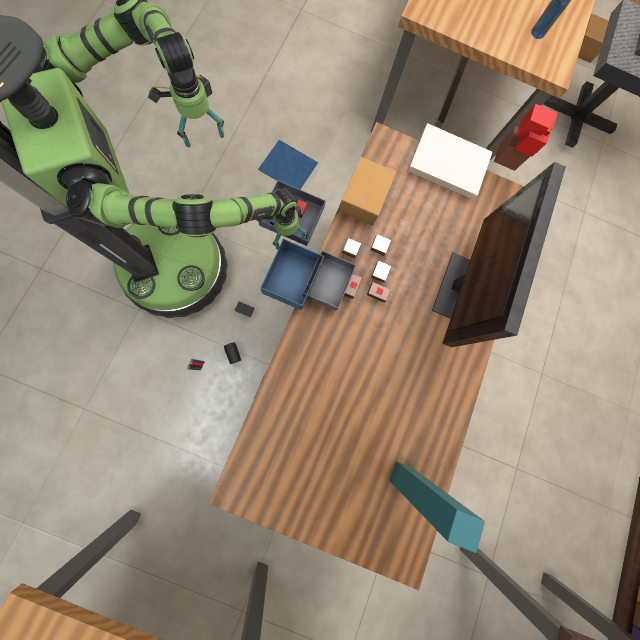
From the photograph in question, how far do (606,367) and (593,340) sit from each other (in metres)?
0.184

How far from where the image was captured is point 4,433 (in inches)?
67.28

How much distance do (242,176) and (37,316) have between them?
4.699 ft

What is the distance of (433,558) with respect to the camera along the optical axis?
1796 mm

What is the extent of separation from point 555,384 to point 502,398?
14.49 inches

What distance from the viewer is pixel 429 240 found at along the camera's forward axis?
4.294 feet

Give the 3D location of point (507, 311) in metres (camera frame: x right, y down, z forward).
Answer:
(0.480, -0.022, 0.833)

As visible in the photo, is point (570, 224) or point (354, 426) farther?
point (570, 224)

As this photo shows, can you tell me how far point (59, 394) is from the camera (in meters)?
1.765

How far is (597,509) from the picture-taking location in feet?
6.313

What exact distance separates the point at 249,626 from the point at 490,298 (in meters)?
1.510

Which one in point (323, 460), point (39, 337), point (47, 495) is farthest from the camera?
point (39, 337)

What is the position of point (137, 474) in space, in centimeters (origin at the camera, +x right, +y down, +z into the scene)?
(-97.1, 82.2, 173.3)

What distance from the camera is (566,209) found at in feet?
7.412

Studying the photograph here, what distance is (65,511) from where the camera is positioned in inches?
65.89

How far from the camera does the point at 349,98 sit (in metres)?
2.252

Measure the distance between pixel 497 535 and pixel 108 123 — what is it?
11.180 ft

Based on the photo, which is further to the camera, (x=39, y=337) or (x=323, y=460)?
(x=39, y=337)

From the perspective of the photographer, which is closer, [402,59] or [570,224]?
[402,59]

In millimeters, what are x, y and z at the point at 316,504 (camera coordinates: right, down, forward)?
(-12, 625, 1102)

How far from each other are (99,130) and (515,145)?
58.18 inches

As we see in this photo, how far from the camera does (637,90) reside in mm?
1847

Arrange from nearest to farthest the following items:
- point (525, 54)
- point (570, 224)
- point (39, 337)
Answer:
point (525, 54), point (39, 337), point (570, 224)
